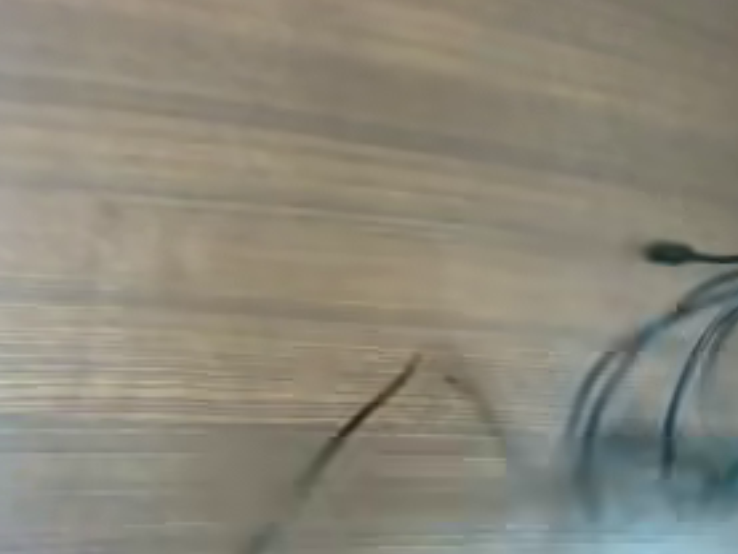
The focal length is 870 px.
Prompt: In three-dimensional space, how far apart are the point at (201, 534) and the point at (78, 336)?
Response: 4.1 inches

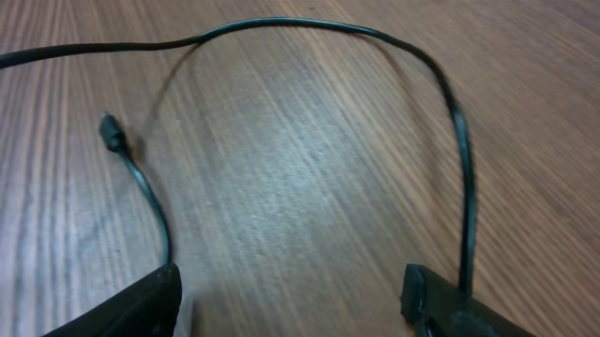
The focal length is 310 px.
Prompt: In three-dimensional space, how far apart are the point at (143, 133) and the point at (329, 256)?
Response: 4.0 inches

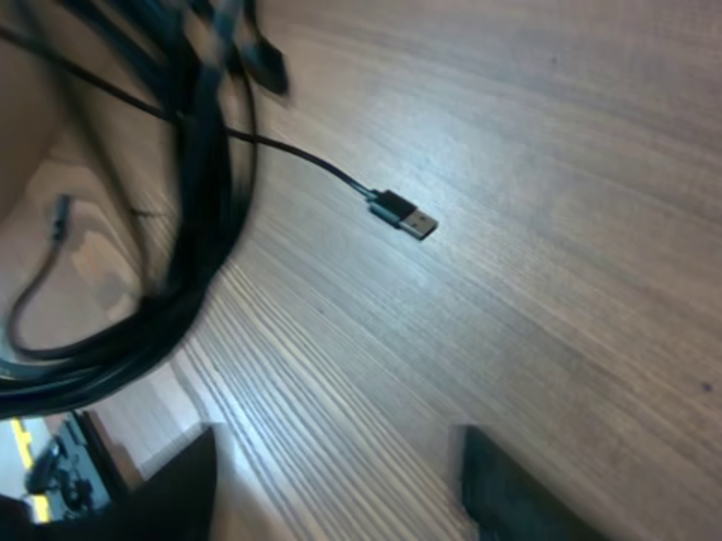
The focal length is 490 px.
Prompt: In three-dimensional space, how far apart are the point at (205, 338) and the point at (629, 359)?
Response: 13.9 inches

